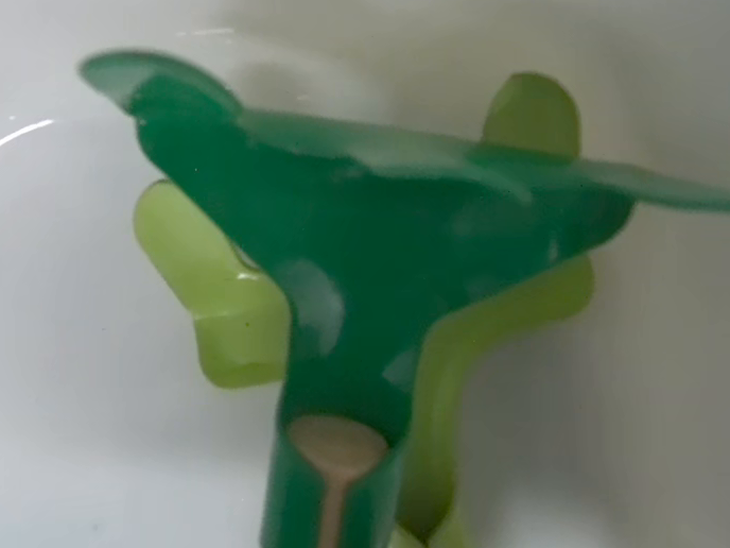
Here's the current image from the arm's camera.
Query: Estimate how far from the lens the spot at x=469, y=448 is. (Unit: inches) Leave out the unit.
Result: 5.5
Query: In this picture, how far from the camera is the spot at x=329, y=350, in inches? Leave out the unit.
Result: 3.6
Query: Estimate the real-world distance between the spot at x=34, y=310 and the spot at x=329, y=350. (Unit: inches) Leave out the unit.
Result: 3.3
Query: What's the range from the camera to the spot at x=19, y=281, in inches? Leave out the unit.
Result: 5.7
Query: The spot at x=42, y=400: more than 2.7 inches from the lens or not? Answer yes or no.
Result: yes
Query: Depth to the spot at x=538, y=493, please. (Unit: inches) Leave out the unit.
Result: 5.4
Query: What's the depth to the spot at x=117, y=350, in inches? Leave out the unit.
Result: 5.6
